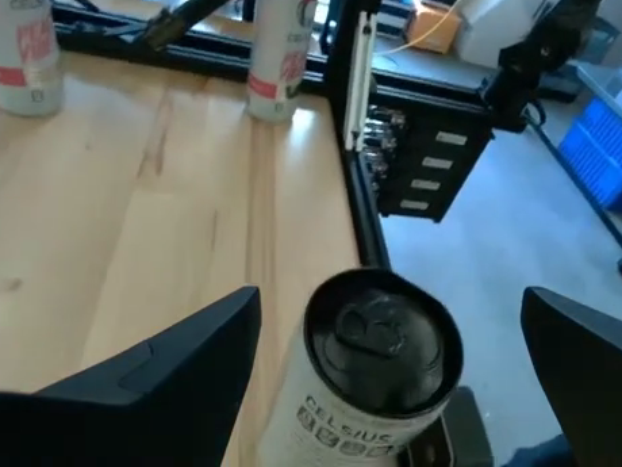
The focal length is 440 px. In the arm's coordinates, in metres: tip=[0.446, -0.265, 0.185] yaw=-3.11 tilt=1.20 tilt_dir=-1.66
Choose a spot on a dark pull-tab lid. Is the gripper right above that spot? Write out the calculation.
Dark pull-tab lid: at (381, 336)
Spot straight below the gripper: (351, 368)
Error right in the picture ≈ 0.009 m
Error up in the picture ≈ 0.012 m
Picture right, in the arm's axes = (cos(yaw), sin(yaw)) = (cos(-3.11), sin(-3.11)) = (-1.000, -0.032)
Picture up, in the arm's axes = (-sin(yaw), cos(yaw)) = (0.032, -1.000)
Move = error right · picture right + error up · picture up = 0.009 · (-1.000, -0.032) + 0.012 · (0.032, -1.000) = (-0.009, -0.012) m
Target = tip + move = (0.446, -0.265) + (-0.009, -0.012) = (0.437, -0.277) m
Length of the move = √((-0.009)² + (-0.012)²) = 0.015 m
Lined up (within 0.02 m)? 0.015 < 0.02, so yes
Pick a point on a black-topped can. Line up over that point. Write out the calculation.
Black-topped can: at (373, 371)
Spot straight below the gripper: (351, 368)
Error right in the picture ≈ 0.007 m
Error up in the picture ≈ 0.000 m
Picture right, in the arm's axes = (cos(yaw), sin(yaw)) = (cos(-3.11), sin(-3.11)) = (-1.000, -0.032)
Picture up, in the arm's axes = (-sin(yaw), cos(yaw)) = (0.032, -1.000)
Move = error right · picture right + error up · picture up = 0.007 · (-1.000, -0.032) + 0.000 · (0.032, -1.000) = (-0.007, 0.000) m
Target = tip + move = (0.446, -0.265) + (-0.007, 0.000) = (0.439, -0.265) m
Length of the move = √((-0.007)² + 0.000²) = 0.007 m
Lined up already (within 0.02 m)? 0.007 < 0.02, so yes
